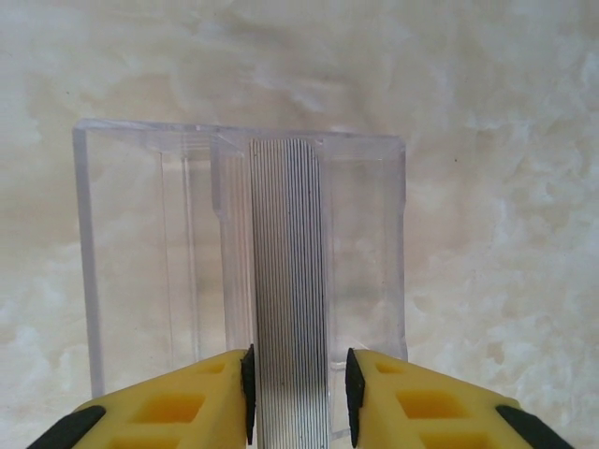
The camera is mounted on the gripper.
> Find the distance between the point at (16, 244) and the camera. (Unit: mm)
143 mm
> Range to the point at (416, 198)? (Unit: mm)
183 mm
> Depth check: is the point at (138, 195) in front of the point at (380, 406) from the camera's point of view?
no
> Is the point at (345, 195) nearer than 300 mm to the camera or not?
yes
> Depth check: is the point at (351, 193) in front of the point at (580, 298) from the camera's point of view?
yes
> How far off is the point at (16, 244) from the point at (351, 193)? (Unit: mm)
141 mm
